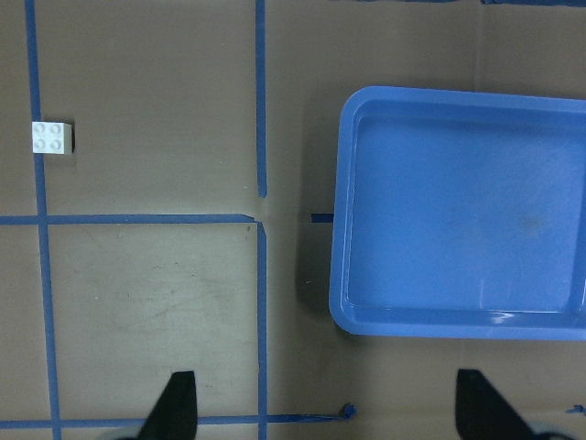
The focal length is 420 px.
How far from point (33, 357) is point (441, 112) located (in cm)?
53.9

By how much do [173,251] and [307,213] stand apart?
158 millimetres

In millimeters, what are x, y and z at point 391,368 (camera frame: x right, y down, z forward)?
(113, 179, 507)

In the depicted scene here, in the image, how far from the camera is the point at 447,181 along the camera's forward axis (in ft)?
1.582

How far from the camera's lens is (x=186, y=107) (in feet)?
1.519

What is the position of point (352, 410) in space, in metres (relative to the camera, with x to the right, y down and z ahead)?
(0.067, 0.229, 0.509)

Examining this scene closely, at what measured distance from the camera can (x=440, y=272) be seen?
1.623 ft

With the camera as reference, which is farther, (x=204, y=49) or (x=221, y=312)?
(x=221, y=312)

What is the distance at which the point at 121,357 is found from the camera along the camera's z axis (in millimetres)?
491

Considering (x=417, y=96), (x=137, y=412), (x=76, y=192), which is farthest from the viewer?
(x=137, y=412)

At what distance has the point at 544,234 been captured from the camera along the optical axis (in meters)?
0.494

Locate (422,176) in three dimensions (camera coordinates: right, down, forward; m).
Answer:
(0.142, -0.049, 0.481)

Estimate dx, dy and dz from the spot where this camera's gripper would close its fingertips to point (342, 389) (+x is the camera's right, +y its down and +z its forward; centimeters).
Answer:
(4.3, 14.5, 34.7)

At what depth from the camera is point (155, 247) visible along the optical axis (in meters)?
0.478

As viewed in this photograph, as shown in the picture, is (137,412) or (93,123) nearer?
(93,123)

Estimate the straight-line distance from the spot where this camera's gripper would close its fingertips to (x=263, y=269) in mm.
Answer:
330

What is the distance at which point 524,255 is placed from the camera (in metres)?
0.495

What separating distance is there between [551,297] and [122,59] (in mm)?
560

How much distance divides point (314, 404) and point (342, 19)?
44.2 centimetres

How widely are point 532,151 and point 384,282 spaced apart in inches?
8.86

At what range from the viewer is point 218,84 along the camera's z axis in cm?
46.2

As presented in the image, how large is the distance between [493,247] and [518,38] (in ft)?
0.769

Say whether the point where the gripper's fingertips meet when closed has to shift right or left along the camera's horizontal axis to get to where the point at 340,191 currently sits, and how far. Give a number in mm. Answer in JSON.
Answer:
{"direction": "right", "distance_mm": 34}

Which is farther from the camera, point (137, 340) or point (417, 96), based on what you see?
point (137, 340)

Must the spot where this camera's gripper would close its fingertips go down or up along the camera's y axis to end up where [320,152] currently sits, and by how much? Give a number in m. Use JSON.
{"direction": "up", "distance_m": 0.133}

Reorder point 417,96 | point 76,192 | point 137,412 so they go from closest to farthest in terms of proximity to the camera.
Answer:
point 417,96 → point 76,192 → point 137,412

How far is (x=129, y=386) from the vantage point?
495 mm
